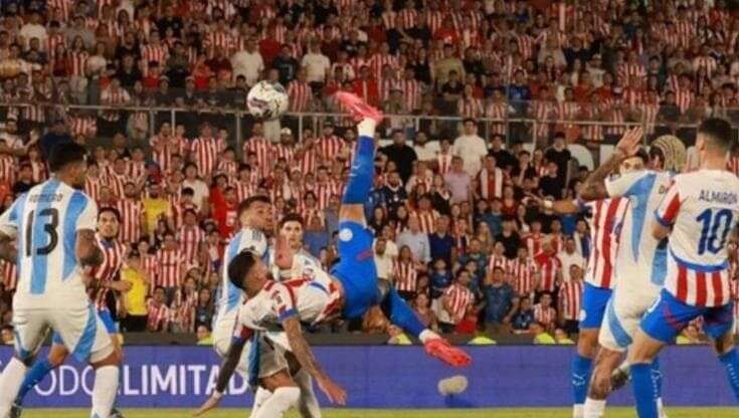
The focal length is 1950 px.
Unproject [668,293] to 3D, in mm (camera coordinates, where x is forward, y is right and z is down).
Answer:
(14016, 2142, 609)

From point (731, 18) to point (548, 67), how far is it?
5060 millimetres

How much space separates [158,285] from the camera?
2552cm

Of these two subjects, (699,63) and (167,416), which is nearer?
(167,416)

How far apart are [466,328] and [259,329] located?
11614 millimetres

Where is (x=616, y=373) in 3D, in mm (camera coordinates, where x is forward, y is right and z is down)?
(16578, 2098, 1395)

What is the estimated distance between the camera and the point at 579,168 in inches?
1161

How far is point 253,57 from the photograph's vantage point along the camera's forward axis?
99.0 feet

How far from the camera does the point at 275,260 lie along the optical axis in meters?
16.7

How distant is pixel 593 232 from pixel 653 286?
3.70 feet

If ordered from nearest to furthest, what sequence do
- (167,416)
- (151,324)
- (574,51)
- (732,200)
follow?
(732,200)
(167,416)
(151,324)
(574,51)

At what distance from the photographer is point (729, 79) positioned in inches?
1323

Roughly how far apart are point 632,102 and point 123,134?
9182 millimetres

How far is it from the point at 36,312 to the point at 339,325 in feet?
35.5

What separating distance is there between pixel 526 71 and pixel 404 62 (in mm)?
2230

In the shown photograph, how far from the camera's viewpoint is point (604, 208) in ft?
55.2

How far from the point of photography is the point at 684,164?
2553 cm

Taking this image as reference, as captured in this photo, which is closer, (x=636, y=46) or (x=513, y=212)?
(x=513, y=212)

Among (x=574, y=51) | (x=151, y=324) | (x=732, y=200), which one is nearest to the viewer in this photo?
(x=732, y=200)

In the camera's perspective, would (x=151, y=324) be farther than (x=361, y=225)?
Yes

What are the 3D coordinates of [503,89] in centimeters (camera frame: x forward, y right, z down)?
(3155, 216, -192)

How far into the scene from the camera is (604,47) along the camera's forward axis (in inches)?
1352

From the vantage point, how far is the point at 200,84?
29438 millimetres
